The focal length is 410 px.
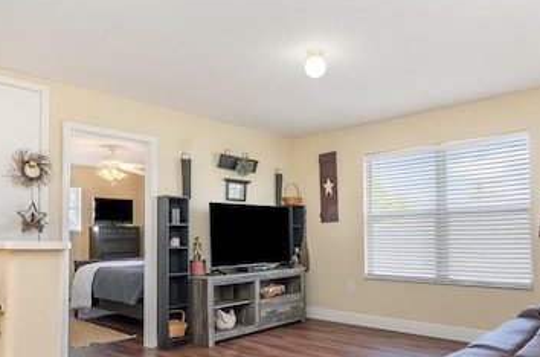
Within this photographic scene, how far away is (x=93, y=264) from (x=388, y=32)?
211 inches

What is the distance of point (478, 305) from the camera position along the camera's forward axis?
3.97 meters

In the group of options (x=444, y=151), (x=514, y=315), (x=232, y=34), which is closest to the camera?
(x=232, y=34)

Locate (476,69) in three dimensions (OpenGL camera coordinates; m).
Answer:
(1.73, 0.90, -3.41)

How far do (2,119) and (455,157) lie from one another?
426 cm

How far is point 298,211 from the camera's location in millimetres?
5655

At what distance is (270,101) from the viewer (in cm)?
441

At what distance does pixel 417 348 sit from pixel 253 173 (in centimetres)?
294

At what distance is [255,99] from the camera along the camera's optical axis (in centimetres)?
436

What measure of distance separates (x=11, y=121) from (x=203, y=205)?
201 cm

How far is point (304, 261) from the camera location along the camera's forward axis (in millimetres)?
5512

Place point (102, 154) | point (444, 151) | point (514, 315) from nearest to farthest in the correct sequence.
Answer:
point (514, 315)
point (444, 151)
point (102, 154)

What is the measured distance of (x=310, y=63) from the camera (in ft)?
10.00

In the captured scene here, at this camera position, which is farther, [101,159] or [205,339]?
[101,159]

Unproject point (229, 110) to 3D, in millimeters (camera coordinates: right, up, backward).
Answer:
(-426, 734, -4766)

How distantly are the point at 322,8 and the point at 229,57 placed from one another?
0.99 meters

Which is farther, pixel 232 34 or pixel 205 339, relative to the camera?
pixel 205 339

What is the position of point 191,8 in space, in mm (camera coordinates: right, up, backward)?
(-455, 1005, -2647)

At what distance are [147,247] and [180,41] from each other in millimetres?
2233

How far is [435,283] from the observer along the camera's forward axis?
4.32 meters

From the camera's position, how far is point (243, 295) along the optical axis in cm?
484

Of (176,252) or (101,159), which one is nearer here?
(176,252)

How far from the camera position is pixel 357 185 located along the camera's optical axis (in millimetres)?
5198
